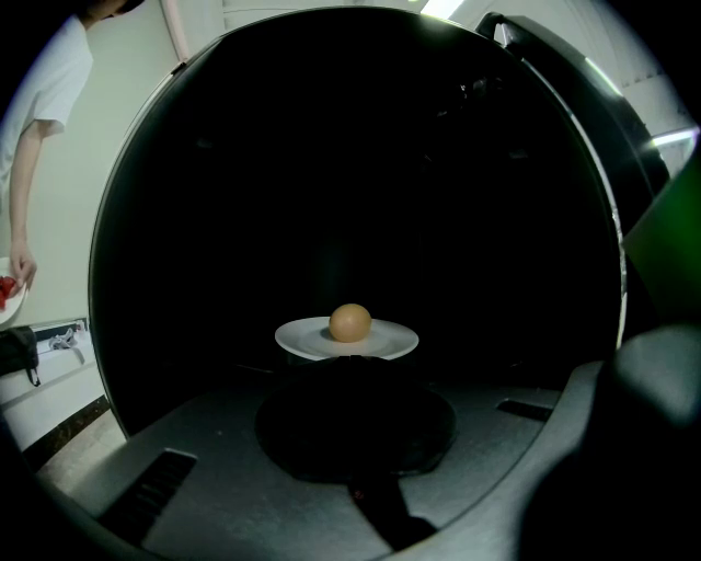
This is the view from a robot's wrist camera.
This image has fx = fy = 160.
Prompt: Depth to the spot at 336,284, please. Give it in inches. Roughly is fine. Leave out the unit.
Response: 13

